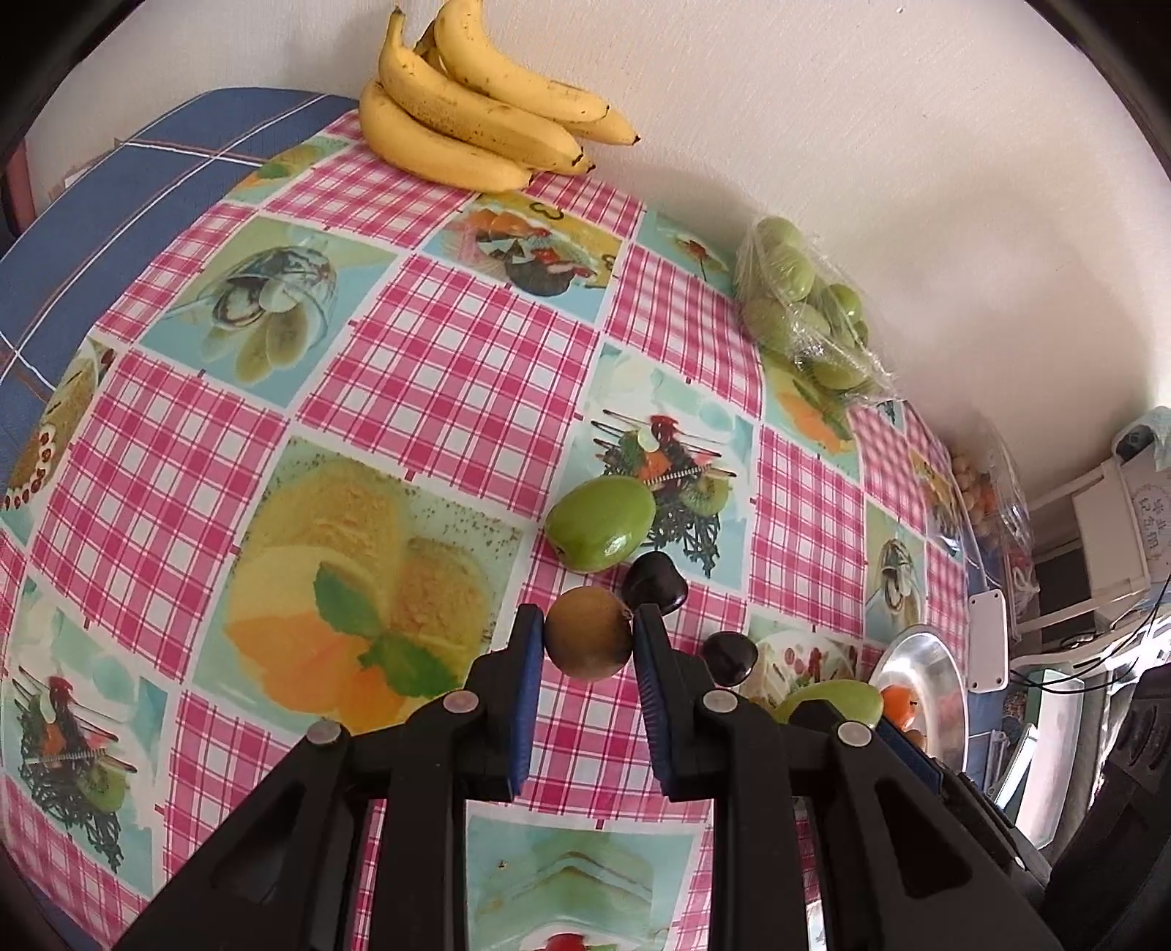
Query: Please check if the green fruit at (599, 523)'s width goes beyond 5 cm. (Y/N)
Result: N
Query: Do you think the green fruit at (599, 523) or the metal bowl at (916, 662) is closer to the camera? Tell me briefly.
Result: The green fruit is closer to the camera.
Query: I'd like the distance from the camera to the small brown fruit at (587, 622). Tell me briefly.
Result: It's 11 cm away.
